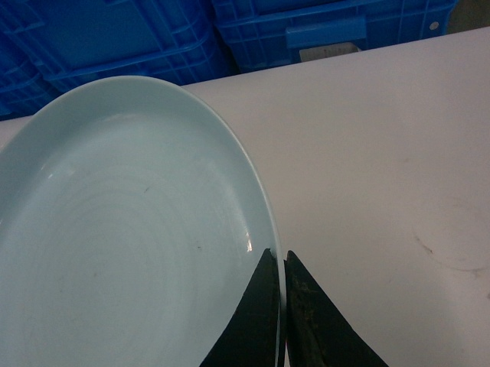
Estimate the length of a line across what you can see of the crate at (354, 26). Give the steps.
True span: about 29.2 cm
Endpoints: (229, 45), (449, 13)
Span in the image = sqrt((449 - 229)^2 + (45 - 13)^2) = 222 px
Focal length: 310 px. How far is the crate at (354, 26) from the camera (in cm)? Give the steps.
Distance from the camera = focal length * true span / span in the image = 310 * 29.2 / 222 = 40.8 cm
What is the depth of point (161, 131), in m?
0.133
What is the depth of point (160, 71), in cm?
47.0
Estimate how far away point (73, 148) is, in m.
0.153
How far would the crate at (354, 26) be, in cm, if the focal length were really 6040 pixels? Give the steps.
Distance from the camera = focal length * true span / span in the image = 6040 * 29.2 / 222 = 794.5 cm
